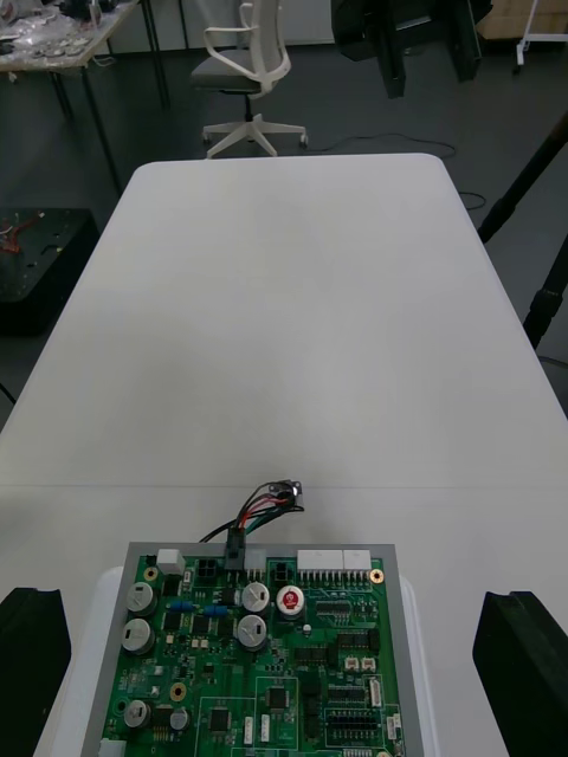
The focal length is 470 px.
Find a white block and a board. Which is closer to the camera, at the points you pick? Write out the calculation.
White block: pixel (166, 561), depth ≈ 30.7 cm
Board: pixel (336, 674), depth ≈ 27.8 cm
Depths: 27.8 < 30.7
Closer: board
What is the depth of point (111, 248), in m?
0.887
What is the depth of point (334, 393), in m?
0.621
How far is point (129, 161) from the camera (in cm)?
279.9
